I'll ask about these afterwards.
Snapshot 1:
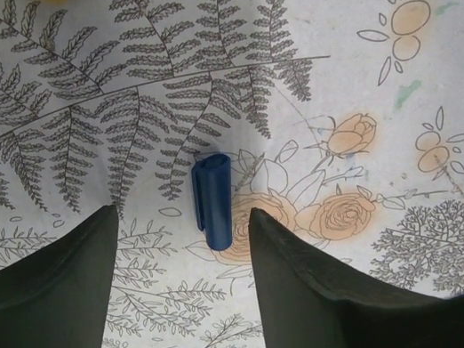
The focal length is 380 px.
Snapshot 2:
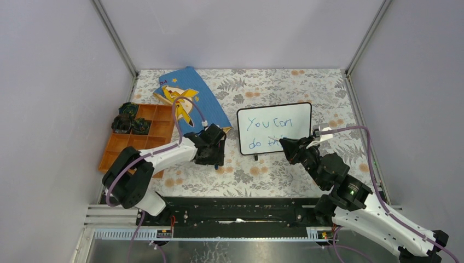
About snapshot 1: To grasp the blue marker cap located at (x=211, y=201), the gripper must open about 1.5 centimeters.
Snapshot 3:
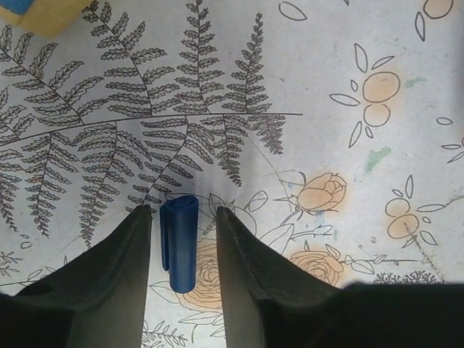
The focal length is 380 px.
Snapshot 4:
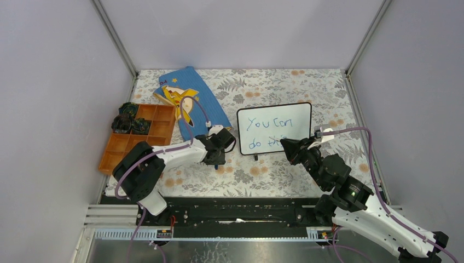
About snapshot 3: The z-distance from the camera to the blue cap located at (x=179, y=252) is 14.7 centimeters.
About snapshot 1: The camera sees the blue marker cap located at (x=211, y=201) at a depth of 14.4 centimeters.
